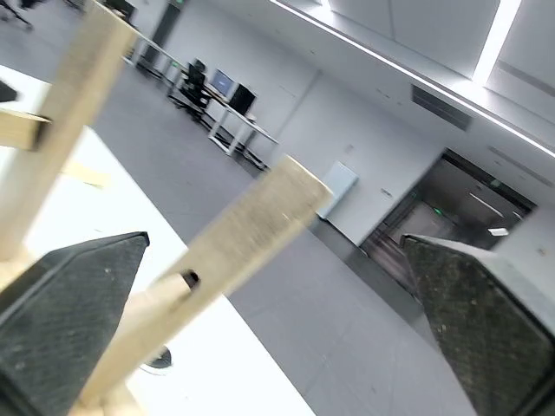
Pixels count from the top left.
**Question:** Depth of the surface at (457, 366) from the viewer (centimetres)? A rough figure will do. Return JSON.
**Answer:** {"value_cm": 7}

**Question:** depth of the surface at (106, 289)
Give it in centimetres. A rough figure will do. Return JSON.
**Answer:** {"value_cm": 8}

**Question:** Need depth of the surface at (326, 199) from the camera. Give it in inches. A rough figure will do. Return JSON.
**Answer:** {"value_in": 7}

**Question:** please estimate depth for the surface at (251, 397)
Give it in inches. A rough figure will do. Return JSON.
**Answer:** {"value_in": 12}

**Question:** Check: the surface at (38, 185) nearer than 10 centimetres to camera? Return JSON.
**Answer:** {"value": false}

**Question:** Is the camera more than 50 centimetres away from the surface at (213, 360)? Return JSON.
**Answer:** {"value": false}

